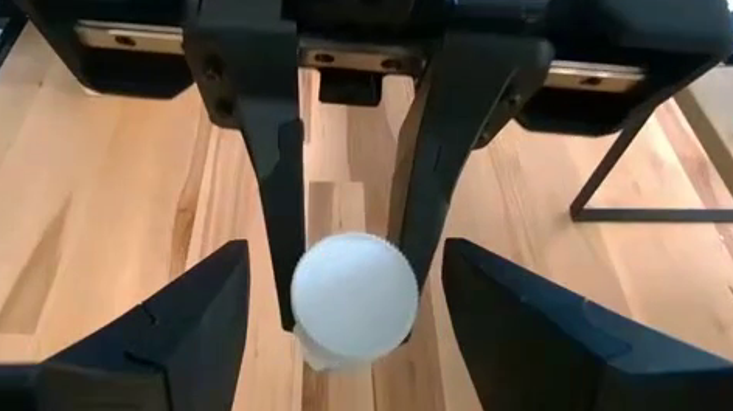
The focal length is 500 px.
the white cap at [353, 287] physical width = 2.7 centimetres
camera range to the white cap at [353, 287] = 10.6 centimetres
